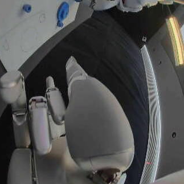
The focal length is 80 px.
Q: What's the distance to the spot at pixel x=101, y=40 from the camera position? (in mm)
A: 1254 mm.
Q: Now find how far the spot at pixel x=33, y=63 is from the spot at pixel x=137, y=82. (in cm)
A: 154.2 cm.
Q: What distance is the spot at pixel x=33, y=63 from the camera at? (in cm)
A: 22.9 cm.
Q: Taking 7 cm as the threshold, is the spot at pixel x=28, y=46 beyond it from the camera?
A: Yes.
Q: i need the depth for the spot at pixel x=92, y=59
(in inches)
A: 39.3 in.
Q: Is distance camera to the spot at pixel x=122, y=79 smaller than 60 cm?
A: No.
